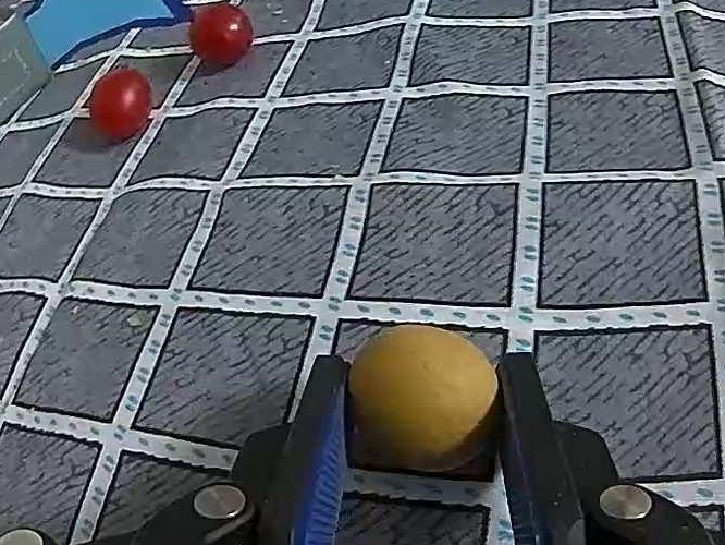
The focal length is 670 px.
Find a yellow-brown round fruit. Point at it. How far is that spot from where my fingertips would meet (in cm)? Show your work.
Where the fingertips would meet: at (430, 385), depth ~ 12.9 cm
Yellow-brown round fruit: at (424, 411), depth ~ 10.5 cm
Forward = object depth - fingertip depth = 10.5 - 12.9 = -2.4 cm
Right of the fingertips ~ -0.1 cm
Down from the fingertips ~ -0.2 cm
Straight-line distance = sqrt(forward**2 + right**2 + down**2) = sqrt((-2.4)**2 + (-0.1)**2 + (-0.2)**2) = 2.4 cm
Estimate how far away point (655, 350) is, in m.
0.129
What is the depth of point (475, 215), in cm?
16.1
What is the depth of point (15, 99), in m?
0.247
